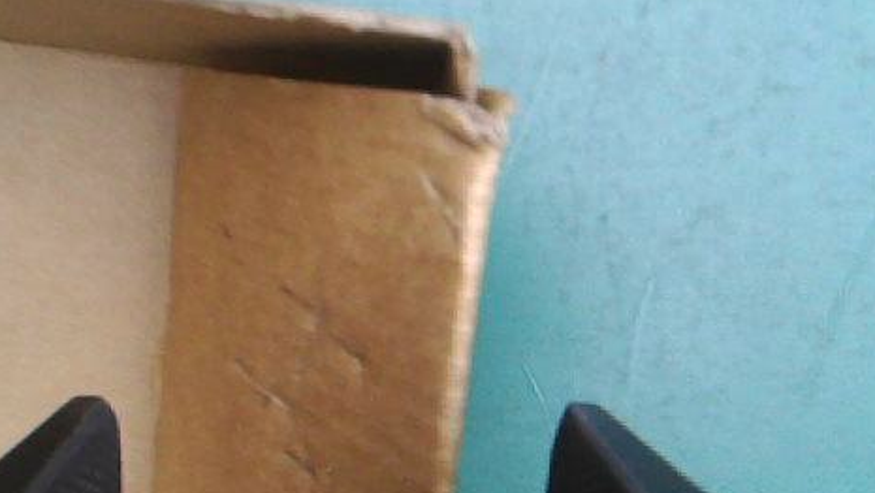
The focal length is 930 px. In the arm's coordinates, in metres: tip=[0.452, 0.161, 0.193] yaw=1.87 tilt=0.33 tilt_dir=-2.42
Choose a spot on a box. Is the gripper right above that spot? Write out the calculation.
Box: pixel (17, 190)
Going straight down, the gripper lands at: (386, 329)
Gap right in the picture ≈ -0.090 m
Gap up in the picture ≈ 0.032 m
Picture right, in the arm's axes = (cos(yaw), sin(yaw)) = (cos(1.87), sin(1.87)) = (-0.295, 0.956)
Picture up, in the arm's axes = (-sin(yaw), cos(yaw)) = (-0.956, -0.295)
Move = gap right * picture right + gap up * picture up = -0.090 * (-0.295, 0.956) + 0.032 * (-0.956, -0.295) = (-0.004, -0.095) m
Target = tip + move = (0.452, 0.161) + (-0.004, -0.095) = (0.448, 0.066) m
Length of the move = sqrt((-0.004)^2 + (-0.095)^2) = 0.095 m
Lined up (within 0.02 m)? 0.095 >= 0.02, so no
